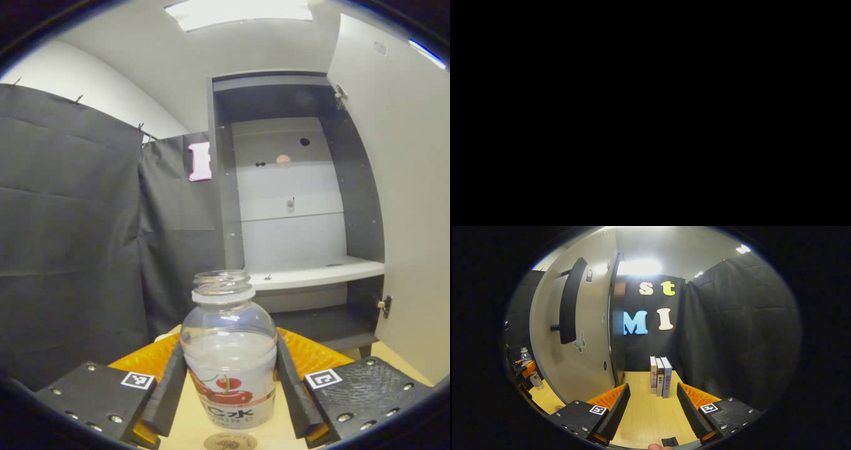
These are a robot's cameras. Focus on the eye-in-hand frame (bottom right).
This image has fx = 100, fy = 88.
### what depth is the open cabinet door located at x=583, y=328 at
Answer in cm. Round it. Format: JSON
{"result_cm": 18}

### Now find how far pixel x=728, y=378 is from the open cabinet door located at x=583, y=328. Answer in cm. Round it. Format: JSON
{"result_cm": 88}

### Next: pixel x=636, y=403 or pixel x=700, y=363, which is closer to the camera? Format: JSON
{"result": "pixel x=636, y=403"}

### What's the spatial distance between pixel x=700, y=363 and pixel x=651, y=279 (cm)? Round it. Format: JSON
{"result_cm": 134}

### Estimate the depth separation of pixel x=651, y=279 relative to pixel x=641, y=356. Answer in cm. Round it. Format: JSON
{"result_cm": 19}

